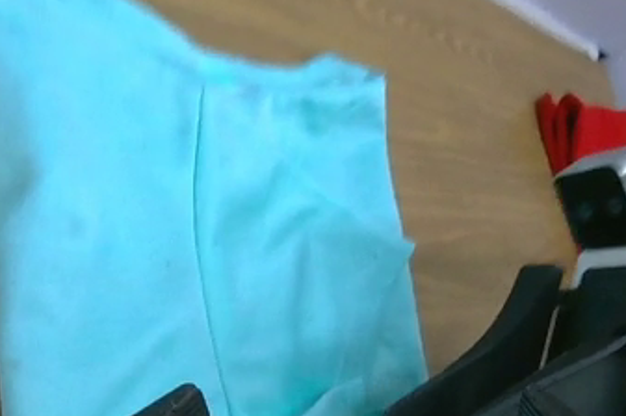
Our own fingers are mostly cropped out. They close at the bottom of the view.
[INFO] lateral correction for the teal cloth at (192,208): left
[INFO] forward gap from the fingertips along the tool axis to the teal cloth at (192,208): 14.5 centimeters
